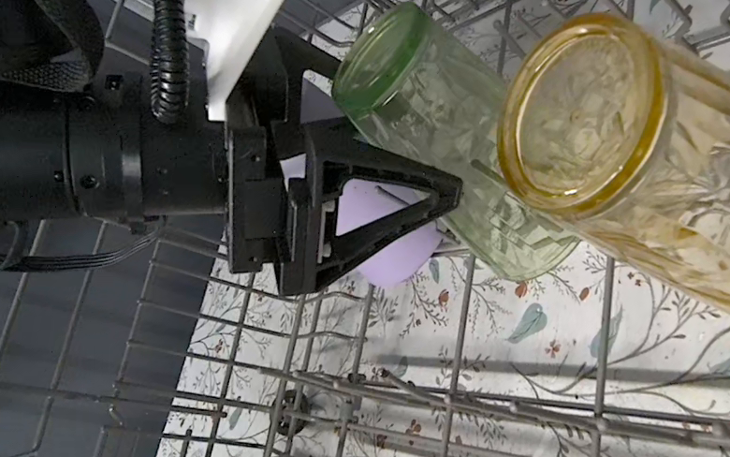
Question: Is the gap between the camera and the spot at 641,161 smaller than 8 cm?
Options: Yes | No
Answer: No

Question: Give the depth of the spot at 710,149 relative to the camera.
Options: 6.9 cm | 16.7 cm | 10.7 cm
Answer: 16.7 cm

Question: Checking: how far is the spot at 554,166 from my camera right now?
Options: 29.7 cm | 18.3 cm
Answer: 18.3 cm

Question: What depth does the camera see the spot at 375,441 at?
Options: 48.7 cm | 69.8 cm
Answer: 48.7 cm

Question: The spot at 318,325 — depth?
Options: 110.9 cm | 202.9 cm | 60.6 cm | 33.1 cm
Answer: 60.6 cm

